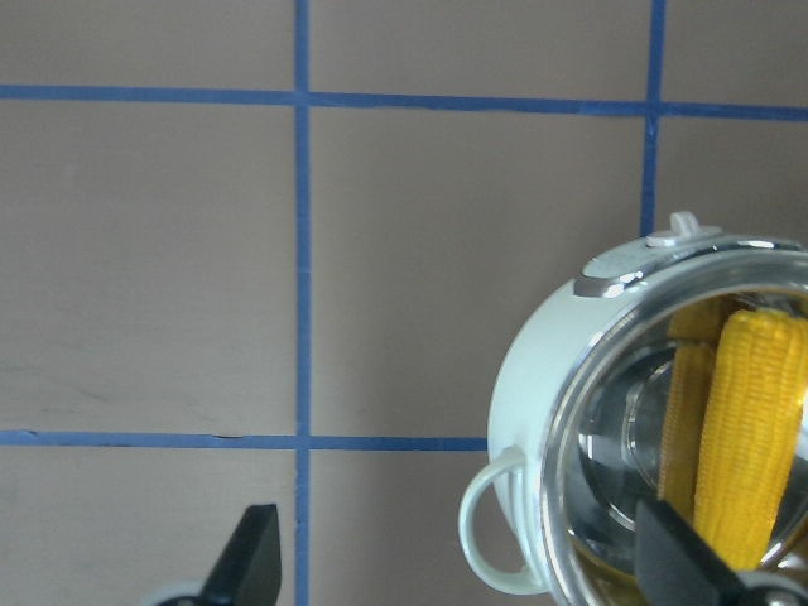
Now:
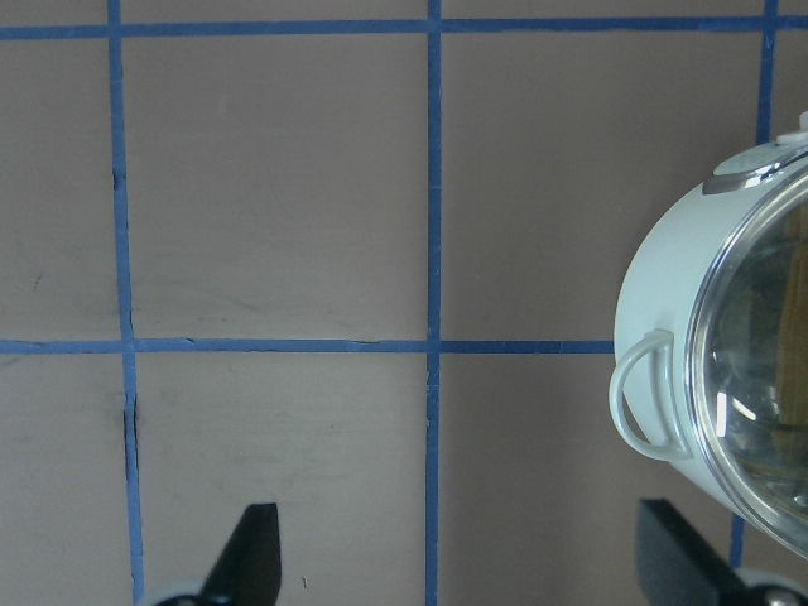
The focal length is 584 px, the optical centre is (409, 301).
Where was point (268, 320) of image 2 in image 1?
[120, 411]
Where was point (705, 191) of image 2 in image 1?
[574, 290]
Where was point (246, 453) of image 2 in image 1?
[95, 559]
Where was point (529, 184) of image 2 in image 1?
[405, 269]
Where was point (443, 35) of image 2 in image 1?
[312, 109]
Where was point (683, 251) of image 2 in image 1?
[544, 360]
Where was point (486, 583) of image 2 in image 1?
out of view
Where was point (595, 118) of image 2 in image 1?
[474, 201]
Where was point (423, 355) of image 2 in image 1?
[292, 452]
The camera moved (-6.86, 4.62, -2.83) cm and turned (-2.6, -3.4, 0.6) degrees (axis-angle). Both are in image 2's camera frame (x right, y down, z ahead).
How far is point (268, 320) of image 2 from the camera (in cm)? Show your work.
In image 1: (120, 411)
Lens distortion: small
Corrected for the turn = (120, 411) rotated by (2.6, 3.4, -0.6) degrees = (165, 384)
Parallax in x = 165 - 268 = -103 px
Pixels from centre = 165 - 409 = -244 px
Depth = (focal length * move right - pixels from centre * move ahead) / parallax = (584 * (-6.86) - (-244) * (-2.83)) / (-103) = (-4006.24 - 690.52) / (-103) = -4696.76 / (-103) = 45.6 cm
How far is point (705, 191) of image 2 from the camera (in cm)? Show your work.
In image 1: (574, 290)
Lens distortion: small
Corrected for the turn = (574, 290) rotated by (2.6, 3.4, -0.6) degrees = (612, 261)
Parallax in x = 612 - 705 = -93 px
Pixels from centre = 612 - 409 = 203 px
Depth = (focal length * move right - pixels from centre * move ahead) / parallax = (584 * (-6.86) - 203 * (-2.83)) / (-93) = (-4006.24 - (-574.49)) / (-93) = -3431.75 / (-93) = 36.9 cm
